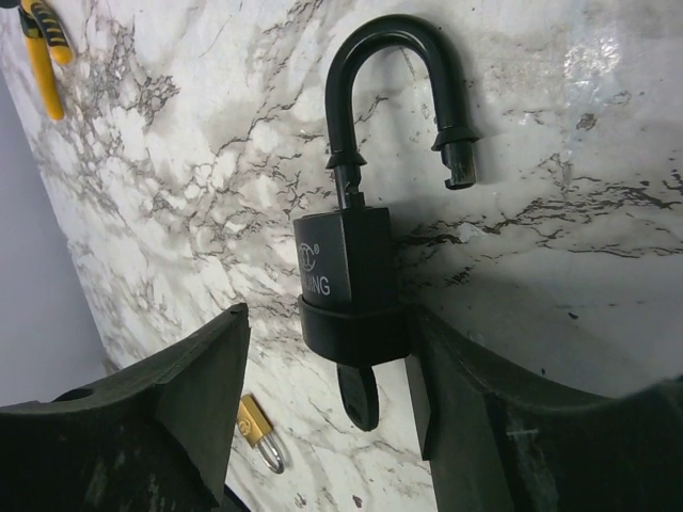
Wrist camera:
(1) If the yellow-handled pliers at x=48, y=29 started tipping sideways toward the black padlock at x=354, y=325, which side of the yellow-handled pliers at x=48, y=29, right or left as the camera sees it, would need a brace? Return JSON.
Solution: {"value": "right"}
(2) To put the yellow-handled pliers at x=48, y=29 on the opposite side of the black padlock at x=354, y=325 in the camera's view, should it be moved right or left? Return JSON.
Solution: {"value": "right"}
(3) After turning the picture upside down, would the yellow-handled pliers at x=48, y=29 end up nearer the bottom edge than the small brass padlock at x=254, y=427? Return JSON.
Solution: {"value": "yes"}
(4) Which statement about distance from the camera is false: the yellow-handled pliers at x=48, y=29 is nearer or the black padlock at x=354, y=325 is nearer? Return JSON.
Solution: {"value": "the yellow-handled pliers is nearer"}
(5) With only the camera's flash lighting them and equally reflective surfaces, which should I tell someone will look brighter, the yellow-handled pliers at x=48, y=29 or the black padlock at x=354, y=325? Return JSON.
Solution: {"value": "the black padlock"}
